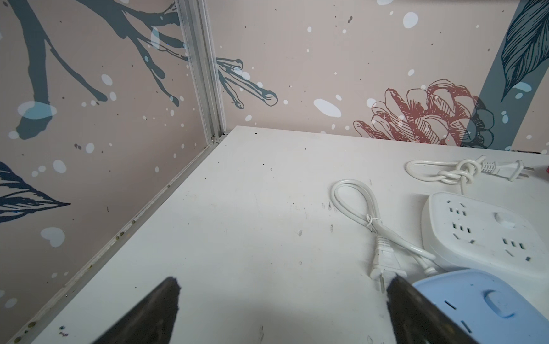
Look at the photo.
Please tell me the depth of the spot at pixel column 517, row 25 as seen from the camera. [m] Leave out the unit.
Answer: 0.323
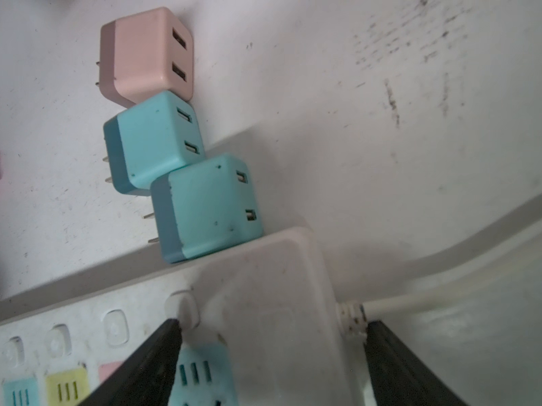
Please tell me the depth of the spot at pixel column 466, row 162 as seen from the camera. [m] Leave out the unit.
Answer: 0.094
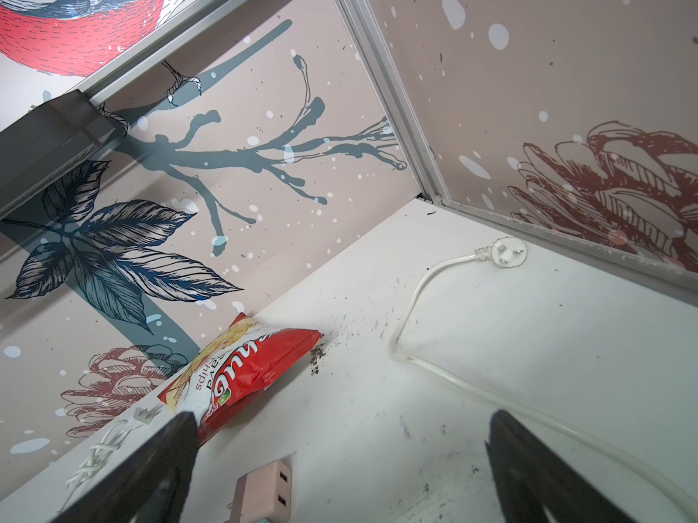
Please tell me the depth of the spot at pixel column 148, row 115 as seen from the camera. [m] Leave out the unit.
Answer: 0.465
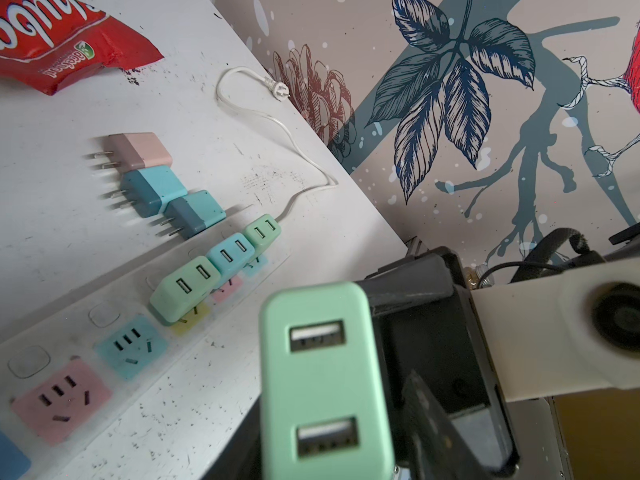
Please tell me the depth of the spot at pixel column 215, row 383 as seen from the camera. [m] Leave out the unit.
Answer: 0.265
